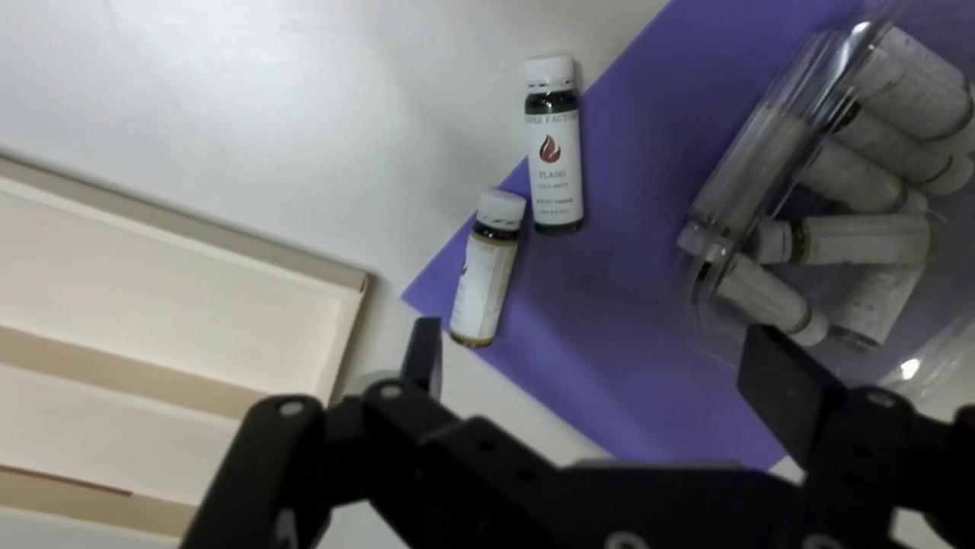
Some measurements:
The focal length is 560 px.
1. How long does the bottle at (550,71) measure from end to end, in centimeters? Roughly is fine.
8 cm.
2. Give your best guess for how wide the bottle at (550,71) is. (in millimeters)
24 mm.
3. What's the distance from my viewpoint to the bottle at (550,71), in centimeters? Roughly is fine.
26 cm.
